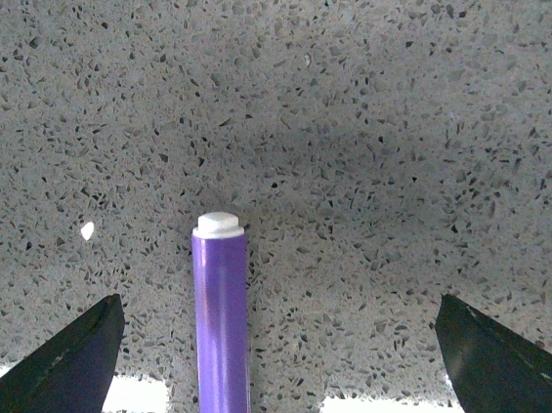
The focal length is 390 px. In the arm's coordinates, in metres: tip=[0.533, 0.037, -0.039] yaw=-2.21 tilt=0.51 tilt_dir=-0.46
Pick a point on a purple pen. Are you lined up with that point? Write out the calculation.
Purple pen: at (218, 239)
Where the gripper would land: (273, 293)
Offset right in the picture ≈ -0.017 m
Offset up in the picture ≈ 0.017 m
Picture right, in the arm's axes = (cos(yaw), sin(yaw)) = (cos(-2.21), sin(-2.21)) = (-0.597, -0.803)
Picture up, in the arm's axes = (-sin(yaw), cos(yaw)) = (0.803, -0.597)
Move = offset right * picture right + offset up * picture up = -0.017 * (-0.597, -0.803) + 0.017 * (0.803, -0.597) = (0.024, 0.004) m
New position = tip + move = (0.533, 0.037) + (0.024, 0.004) = (0.557, 0.041) m
Distance to move = sqrt(0.024^2 + 0.004^2) = 0.024 m
Lined up (within 0.02 m)? 0.024 >= 0.02, so no
